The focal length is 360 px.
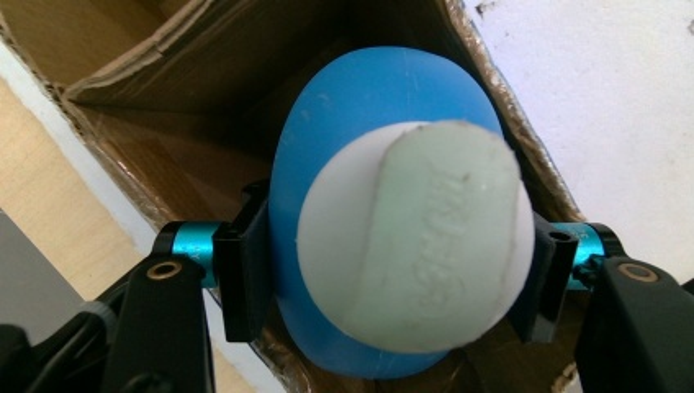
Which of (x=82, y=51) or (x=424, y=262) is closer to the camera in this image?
(x=424, y=262)

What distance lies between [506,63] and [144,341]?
26.4cm

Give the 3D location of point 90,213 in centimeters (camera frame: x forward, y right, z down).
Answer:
(26.0, -18.9, 1.2)

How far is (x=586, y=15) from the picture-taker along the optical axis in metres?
0.240

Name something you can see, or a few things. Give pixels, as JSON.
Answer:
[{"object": "blue bottle", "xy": [328, 154]}]

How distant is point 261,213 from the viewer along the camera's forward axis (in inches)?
3.40

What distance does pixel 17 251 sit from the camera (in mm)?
273

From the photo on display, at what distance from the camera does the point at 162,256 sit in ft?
0.247

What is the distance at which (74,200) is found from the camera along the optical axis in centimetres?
26.0

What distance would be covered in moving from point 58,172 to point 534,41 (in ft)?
1.156

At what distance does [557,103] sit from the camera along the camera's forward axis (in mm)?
248

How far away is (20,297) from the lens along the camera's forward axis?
0.279 metres

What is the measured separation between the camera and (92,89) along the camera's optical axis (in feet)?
0.287

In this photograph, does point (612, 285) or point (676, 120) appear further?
point (676, 120)

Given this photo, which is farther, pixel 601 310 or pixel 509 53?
pixel 509 53

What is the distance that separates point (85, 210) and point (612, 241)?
31.1 cm

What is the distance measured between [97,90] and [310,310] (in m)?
0.077

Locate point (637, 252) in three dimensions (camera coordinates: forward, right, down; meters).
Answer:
(0.264, 0.217, 0.042)
